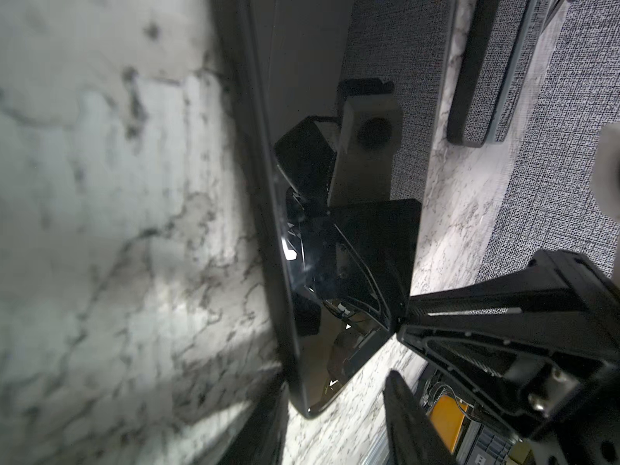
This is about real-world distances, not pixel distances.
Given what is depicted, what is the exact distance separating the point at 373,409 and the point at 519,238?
58.1 centimetres

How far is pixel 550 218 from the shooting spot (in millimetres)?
526

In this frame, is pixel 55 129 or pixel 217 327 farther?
pixel 217 327

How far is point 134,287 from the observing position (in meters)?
0.051

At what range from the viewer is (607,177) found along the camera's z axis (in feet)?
0.306

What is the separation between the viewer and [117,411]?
0.183ft

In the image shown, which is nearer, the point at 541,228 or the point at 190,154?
the point at 190,154

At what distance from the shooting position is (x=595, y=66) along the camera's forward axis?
455mm

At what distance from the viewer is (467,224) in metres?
0.290

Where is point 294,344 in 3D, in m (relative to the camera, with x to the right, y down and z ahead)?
(-0.005, 0.034, 0.086)

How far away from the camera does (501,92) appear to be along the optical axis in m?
0.179

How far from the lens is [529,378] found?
0.113 m

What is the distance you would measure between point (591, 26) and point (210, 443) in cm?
79.8

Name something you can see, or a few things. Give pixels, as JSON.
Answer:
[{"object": "phone", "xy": [353, 261]}]

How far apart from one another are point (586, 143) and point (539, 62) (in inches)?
10.80

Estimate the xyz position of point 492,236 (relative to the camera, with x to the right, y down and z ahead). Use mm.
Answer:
(452, 9, 605)

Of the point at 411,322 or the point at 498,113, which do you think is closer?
the point at 411,322

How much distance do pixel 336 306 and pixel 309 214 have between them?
0.038m
